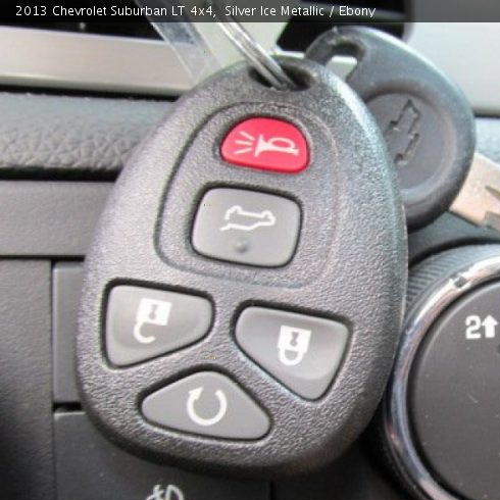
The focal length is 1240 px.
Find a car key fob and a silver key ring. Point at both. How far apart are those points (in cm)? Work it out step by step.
Car key fob: pixel (246, 280), depth ≈ 17.9 cm
Silver key ring: pixel (256, 55), depth ≈ 18.4 cm
Gap in the image plane ≈ 3.4 cm
Depth gap = 18.4 - 17.9 = 0.5 cm
Distance = √(gap in the image plane² + depth gap²) = √(3.4² + 0.5²) = 3.4 cm
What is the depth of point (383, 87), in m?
0.200
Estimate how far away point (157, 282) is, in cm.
17.8
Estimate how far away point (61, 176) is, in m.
0.194
